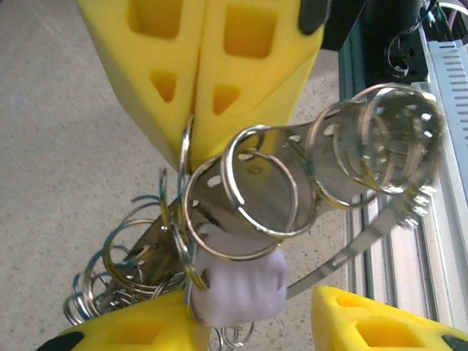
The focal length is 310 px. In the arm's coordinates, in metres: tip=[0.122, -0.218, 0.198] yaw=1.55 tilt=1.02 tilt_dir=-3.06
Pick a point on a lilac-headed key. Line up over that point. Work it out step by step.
Lilac-headed key: at (240, 285)
Where the gripper would land: (260, 301)
Offset right in the picture ≈ 0.000 m
Offset up in the picture ≈ -0.002 m
Picture right, in the arm's axes = (cos(yaw), sin(yaw)) = (cos(1.55), sin(1.55)) = (0.021, 1.000)
Picture up, in the arm's axes = (-sin(yaw), cos(yaw)) = (-1.000, 0.021)
Move = offset right × picture right + offset up × picture up = 0.000 × (0.021, 1.000) + (-0.002) × (-1.000, 0.021) = (0.002, 0.000) m
Goal = tip + move = (0.122, -0.218) + (0.002, 0.000) = (0.124, -0.218) m
Length of the move = √(0.002² + 0.000²) = 0.002 m
Lined up already (within 0.02 m)? 0.002 < 0.02, so yes
